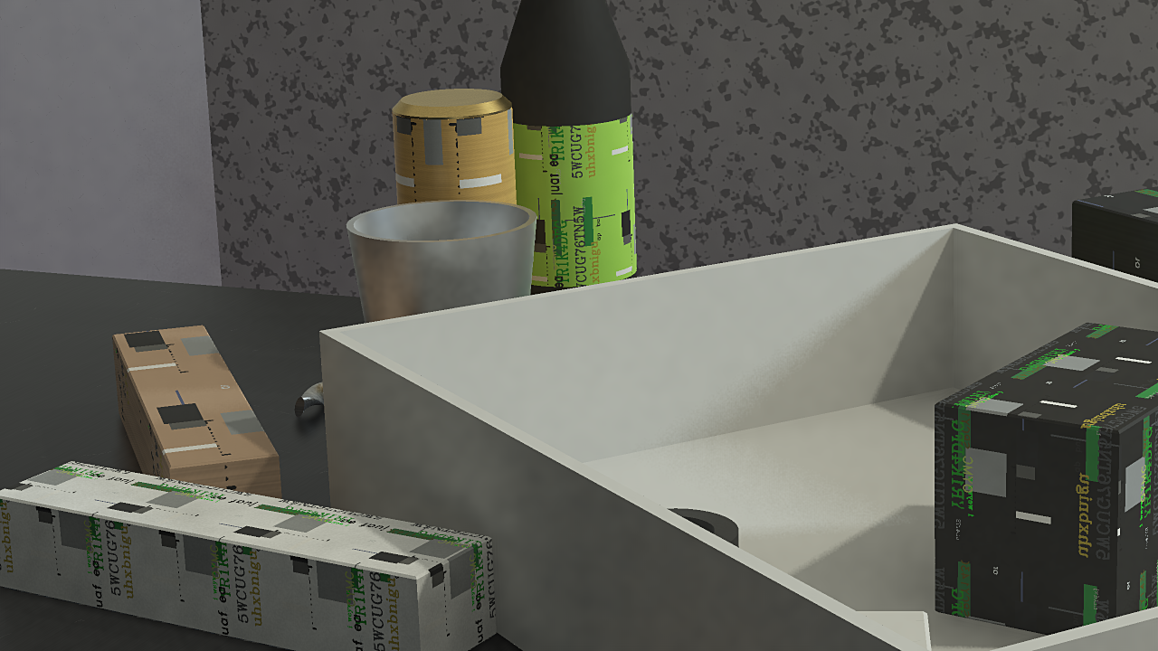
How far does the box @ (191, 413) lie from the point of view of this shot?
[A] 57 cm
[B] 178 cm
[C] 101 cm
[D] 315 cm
C
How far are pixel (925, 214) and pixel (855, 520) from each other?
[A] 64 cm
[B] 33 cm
A
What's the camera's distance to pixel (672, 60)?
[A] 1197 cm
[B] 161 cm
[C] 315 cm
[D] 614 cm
B
